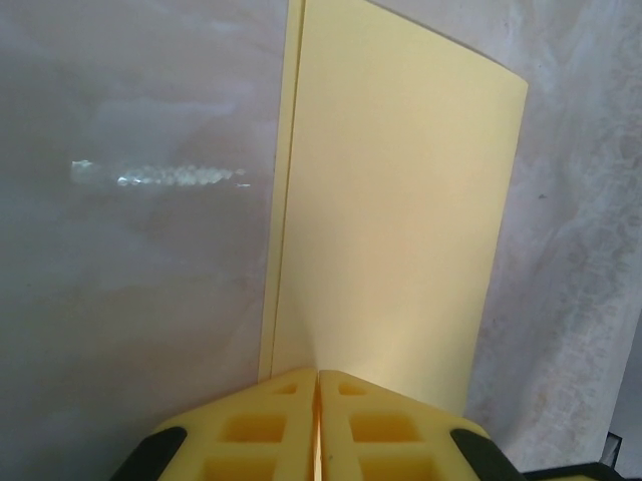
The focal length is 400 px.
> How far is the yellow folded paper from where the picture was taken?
0.096 m
